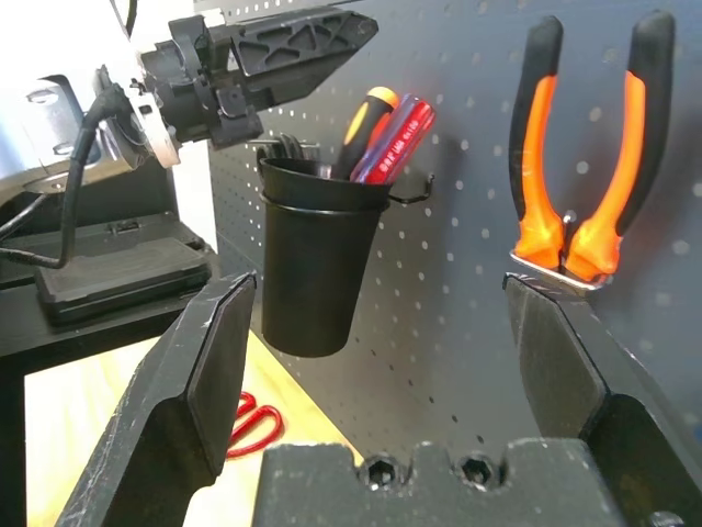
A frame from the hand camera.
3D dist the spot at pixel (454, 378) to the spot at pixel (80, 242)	45.6 in
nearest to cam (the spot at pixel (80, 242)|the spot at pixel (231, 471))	the spot at pixel (231, 471)
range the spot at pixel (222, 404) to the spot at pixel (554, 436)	2.8 in
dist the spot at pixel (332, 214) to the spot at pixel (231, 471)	12.8 in
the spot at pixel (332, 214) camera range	9.6 in
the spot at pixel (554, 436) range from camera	3.6 in
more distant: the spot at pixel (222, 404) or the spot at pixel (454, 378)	the spot at pixel (454, 378)
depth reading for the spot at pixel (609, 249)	7.2 in
